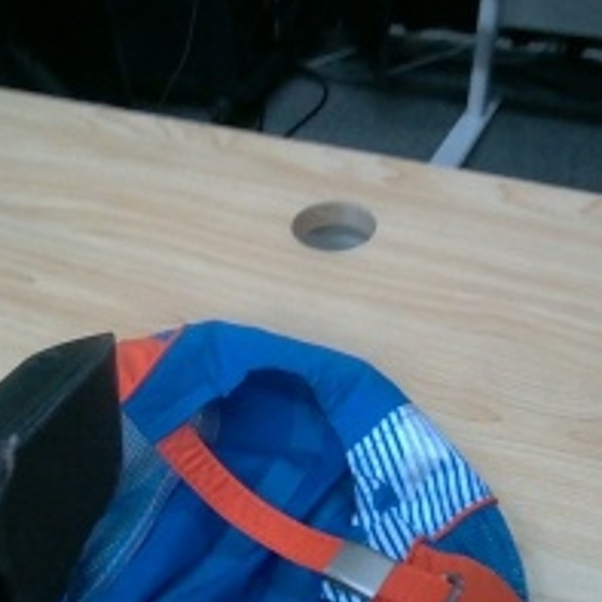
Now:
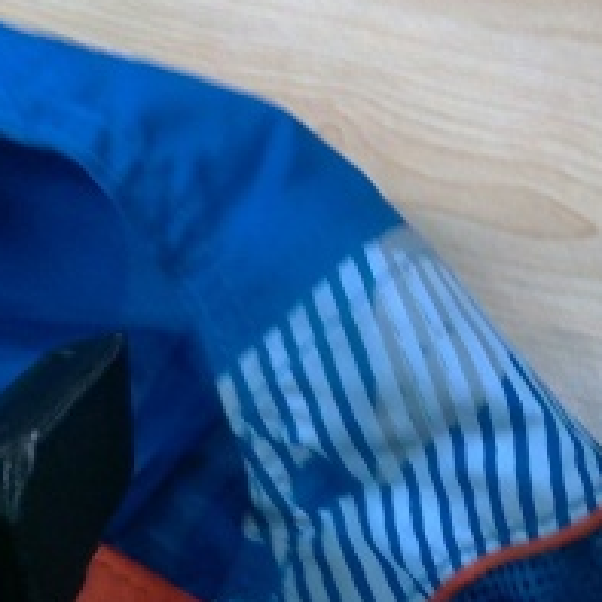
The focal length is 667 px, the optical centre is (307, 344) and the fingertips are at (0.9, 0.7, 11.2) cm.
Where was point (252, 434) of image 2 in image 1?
[358, 474]
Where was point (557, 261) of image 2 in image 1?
[483, 431]
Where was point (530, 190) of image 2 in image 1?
[471, 401]
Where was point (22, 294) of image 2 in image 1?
[244, 434]
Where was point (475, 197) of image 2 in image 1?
[447, 403]
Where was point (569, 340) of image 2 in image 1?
[488, 463]
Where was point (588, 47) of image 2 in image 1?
[499, 340]
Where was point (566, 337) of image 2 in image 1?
[487, 462]
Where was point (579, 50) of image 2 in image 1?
[495, 341]
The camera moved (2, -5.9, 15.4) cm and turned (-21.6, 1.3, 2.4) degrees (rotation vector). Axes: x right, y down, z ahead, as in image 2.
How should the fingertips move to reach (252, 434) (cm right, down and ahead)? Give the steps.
In image 1: (358, 474)
Lens distortion: small
With the camera's turn undone = (358, 474) rotated by (21.6, -1.3, -2.4) degrees = (343, 218)
Disparity in y = 218 - 434 = -216 px
Pixels from centre = 218 - 344 = -126 px
Depth = (focal length * move down - pixels from centre * move ahead) / disparity = (667 * (-5.9) - (-126) * 15.4) / (-216) = (-3935.3 - (-1940.4)) / (-216) = -1994.9 / (-216) = 9.2 cm
Right of the camera = (x - centre x) * depth / focal length = (252 - 307) * 9.2 / 667 = -0.8 cm
Down from the camera = (y - centre y) * depth / focal length = (434 - 344) * 9.2 / 667 = 1.2 cm
Offset = (right, down, depth) - fingertips = (-0.8, 1.2, 9.2) - (0.9, 0.7, 11.2) = (-1.7, 0.5, -2.0) cm
Between the fingers? yes
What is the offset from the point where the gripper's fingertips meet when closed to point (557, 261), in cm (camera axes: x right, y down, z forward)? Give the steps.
In image 1: (483, 431)
Lens distortion: small
With the camera's turn undone = (483, 431) rotated by (21.6, -1.3, -2.4) degrees = (469, 168)
Disparity in y = 168 - 261 = -93 px
Pixels from centre = 168 - 344 = -176 px
Depth = (focal length * move down - pixels from centre * move ahead) / disparity = (667 * (-5.9) - (-176) * 15.4) / (-93) = (-3935.3 - (-2710.4)) / (-93) = -1224.9 / (-93) = 13.2 cm
Right of the camera = (x - centre x) * depth / focal length = (557 - 307) * 13.2 / 667 = 4.9 cm
Down from the camera = (y - centre y) * depth / focal length = (261 - 344) * 13.2 / 667 = -1.6 cm
Offset = (right, down, depth) - fingertips = (4.9, -1.6, 13.2) - (0.9, 0.7, 11.2) = (4.0, -2.3, 2.0) cm
Between the fingers? no
